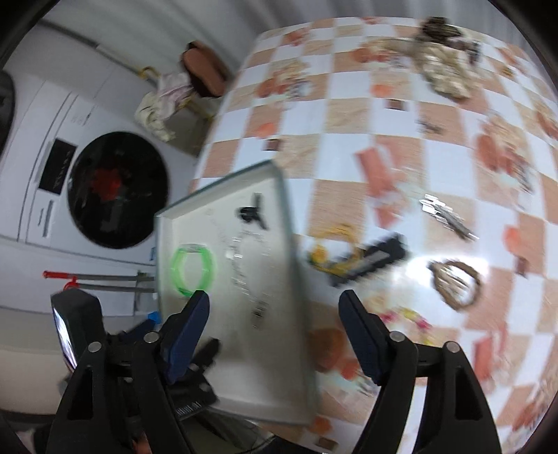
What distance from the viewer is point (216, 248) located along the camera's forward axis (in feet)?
0.91

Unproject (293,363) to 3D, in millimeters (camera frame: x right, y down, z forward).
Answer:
(22, 136, 206)

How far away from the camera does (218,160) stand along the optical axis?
0.31m

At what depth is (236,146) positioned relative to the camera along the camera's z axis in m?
0.30

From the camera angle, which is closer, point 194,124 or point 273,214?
point 273,214

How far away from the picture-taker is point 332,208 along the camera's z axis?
22.3 centimetres

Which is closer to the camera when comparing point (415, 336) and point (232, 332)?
point (415, 336)

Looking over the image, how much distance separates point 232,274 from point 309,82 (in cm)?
30.8

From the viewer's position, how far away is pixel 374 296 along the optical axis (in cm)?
18.7

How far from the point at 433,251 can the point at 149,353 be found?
22.8 cm

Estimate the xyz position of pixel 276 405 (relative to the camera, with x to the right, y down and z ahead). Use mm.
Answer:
(3, 202, 203)

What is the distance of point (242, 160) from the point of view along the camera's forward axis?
29.1 centimetres

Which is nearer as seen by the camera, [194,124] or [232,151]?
[232,151]

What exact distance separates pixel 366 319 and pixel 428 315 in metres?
0.14

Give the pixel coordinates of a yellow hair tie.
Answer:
(319, 254)

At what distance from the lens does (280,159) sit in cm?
26.5

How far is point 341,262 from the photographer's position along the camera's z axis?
0.20m

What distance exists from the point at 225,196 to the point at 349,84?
0.24 meters

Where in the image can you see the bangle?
(191, 269)
